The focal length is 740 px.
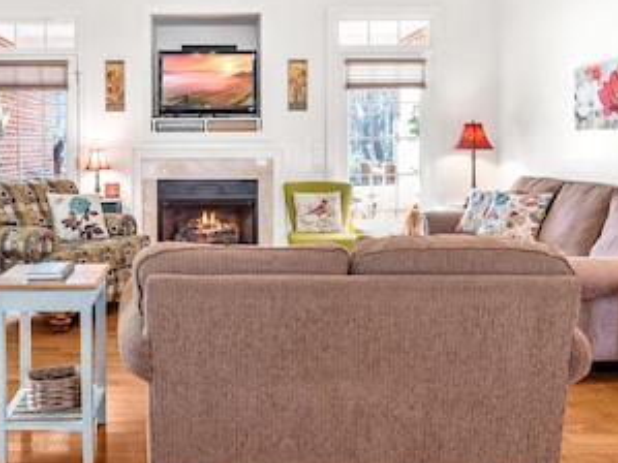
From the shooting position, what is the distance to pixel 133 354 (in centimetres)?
228

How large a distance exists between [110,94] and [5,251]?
2.20 meters

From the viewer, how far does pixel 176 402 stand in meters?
2.30

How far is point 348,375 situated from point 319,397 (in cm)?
11

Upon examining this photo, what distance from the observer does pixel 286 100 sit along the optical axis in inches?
265

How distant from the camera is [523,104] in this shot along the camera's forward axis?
6.56 m

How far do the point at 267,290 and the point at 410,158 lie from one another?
497 centimetres

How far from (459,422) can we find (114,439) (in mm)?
1401

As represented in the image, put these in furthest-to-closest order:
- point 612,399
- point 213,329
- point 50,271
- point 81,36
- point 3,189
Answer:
point 81,36
point 3,189
point 612,399
point 50,271
point 213,329

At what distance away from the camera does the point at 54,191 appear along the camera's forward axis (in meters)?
5.65

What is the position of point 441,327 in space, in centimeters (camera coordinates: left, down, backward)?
(-38, 28, -233)

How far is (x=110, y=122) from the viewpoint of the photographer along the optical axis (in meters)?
6.51

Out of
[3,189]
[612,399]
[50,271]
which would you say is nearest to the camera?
[50,271]

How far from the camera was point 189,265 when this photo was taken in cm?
226

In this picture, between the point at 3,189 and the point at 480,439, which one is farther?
the point at 3,189

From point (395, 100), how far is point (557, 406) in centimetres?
482

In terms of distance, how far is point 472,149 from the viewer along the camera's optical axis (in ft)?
22.3

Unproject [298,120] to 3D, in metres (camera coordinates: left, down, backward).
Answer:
(0.11, -1.02, -6.78)

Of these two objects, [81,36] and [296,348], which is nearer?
[296,348]

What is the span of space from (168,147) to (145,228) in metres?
0.77

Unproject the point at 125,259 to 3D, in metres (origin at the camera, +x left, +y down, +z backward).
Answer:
(1.32, 0.20, -5.17)

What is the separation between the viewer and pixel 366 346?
7.62 ft

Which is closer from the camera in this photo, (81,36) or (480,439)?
(480,439)
